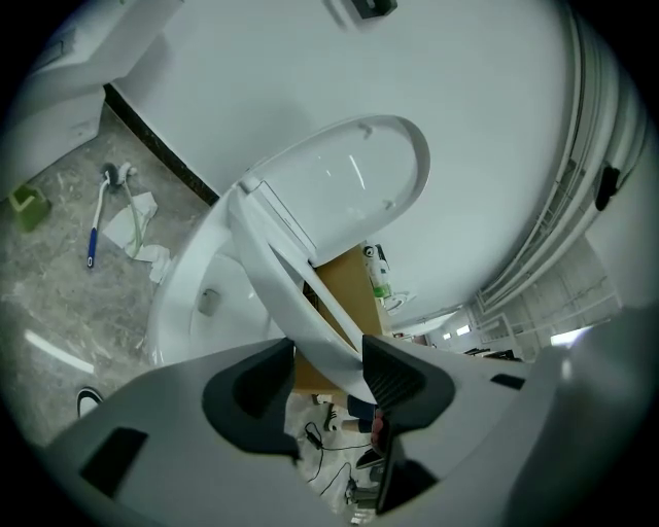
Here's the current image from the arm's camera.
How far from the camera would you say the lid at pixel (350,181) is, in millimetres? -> 438 mm from the camera.
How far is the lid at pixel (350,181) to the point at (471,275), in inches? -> It comes to 87.3 in.
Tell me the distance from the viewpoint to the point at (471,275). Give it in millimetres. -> That's 1638 mm.
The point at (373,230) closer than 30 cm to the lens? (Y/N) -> N
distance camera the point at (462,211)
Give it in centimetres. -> 84.1 cm, roughly.
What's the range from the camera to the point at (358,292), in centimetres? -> Roughly 50.9 cm from the viewpoint.
